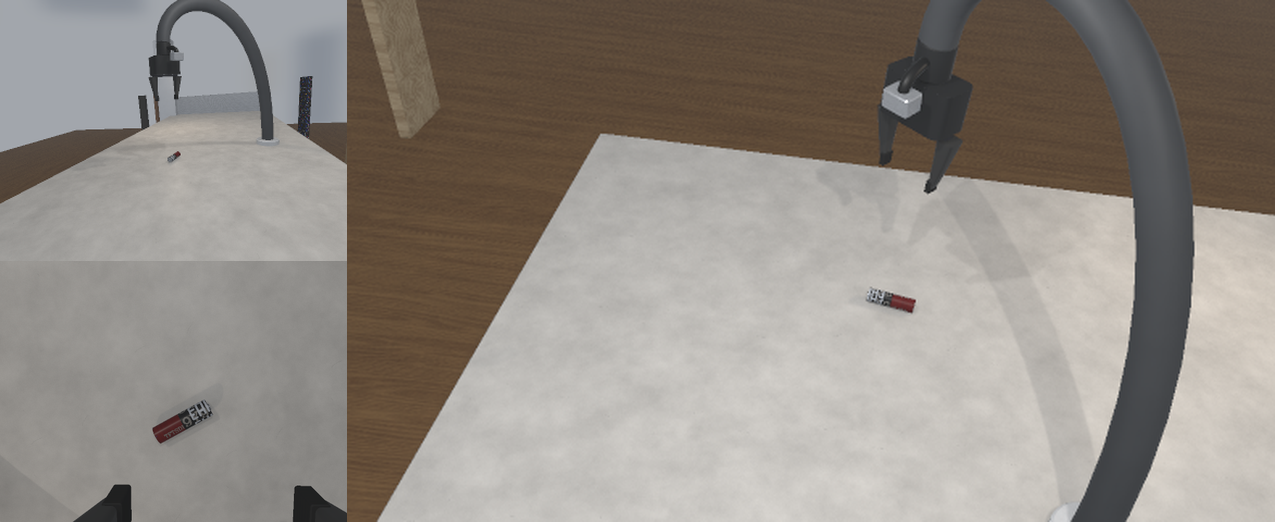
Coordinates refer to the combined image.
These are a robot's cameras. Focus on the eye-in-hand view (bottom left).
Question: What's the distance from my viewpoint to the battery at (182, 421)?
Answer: 32.9cm

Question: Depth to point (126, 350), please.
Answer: 34.5cm

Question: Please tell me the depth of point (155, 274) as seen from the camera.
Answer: 33.6cm

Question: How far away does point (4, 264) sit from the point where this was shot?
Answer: 34.1cm

